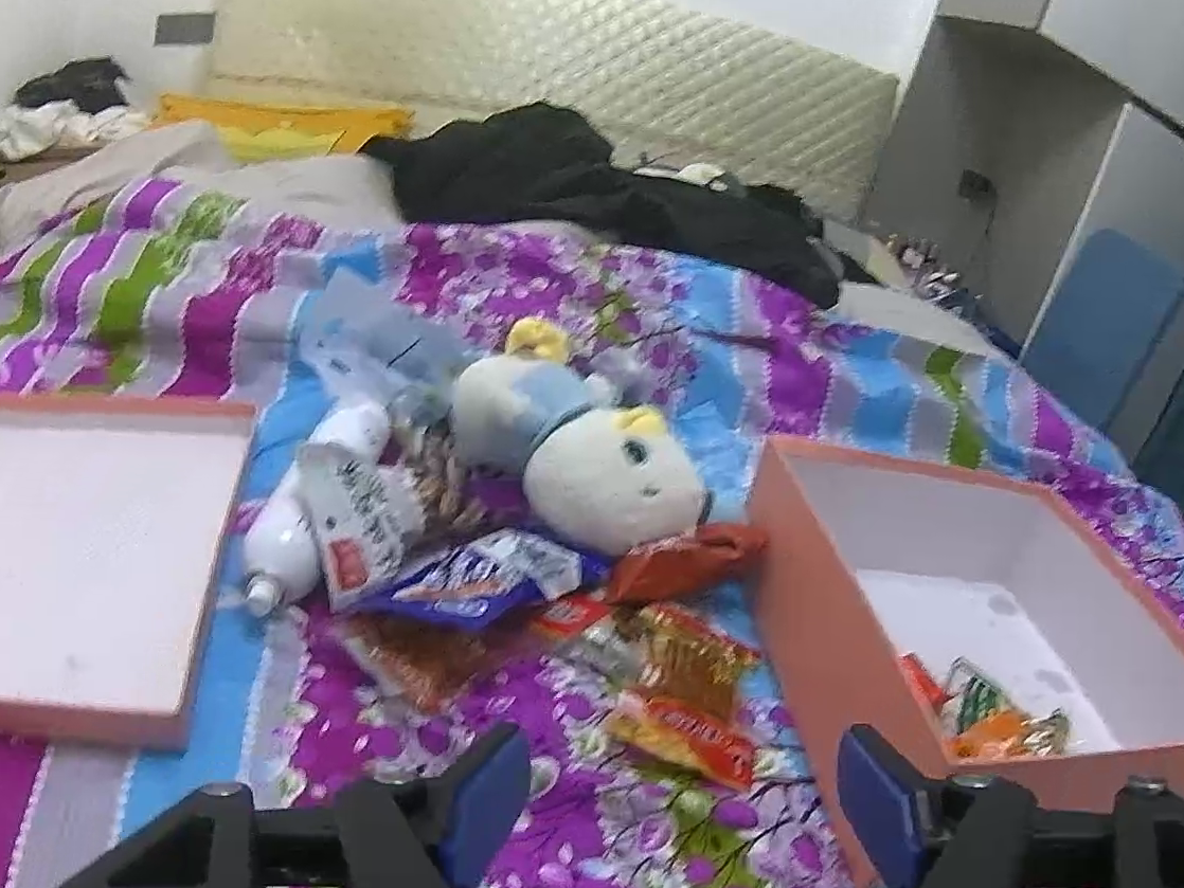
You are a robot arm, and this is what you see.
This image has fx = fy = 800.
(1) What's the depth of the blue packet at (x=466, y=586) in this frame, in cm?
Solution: 48.8 cm.
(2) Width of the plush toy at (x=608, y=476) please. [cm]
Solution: 10.1 cm.
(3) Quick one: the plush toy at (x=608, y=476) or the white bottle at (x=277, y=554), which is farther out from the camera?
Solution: The plush toy.
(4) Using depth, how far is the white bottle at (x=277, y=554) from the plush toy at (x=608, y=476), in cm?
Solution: 23.6 cm.
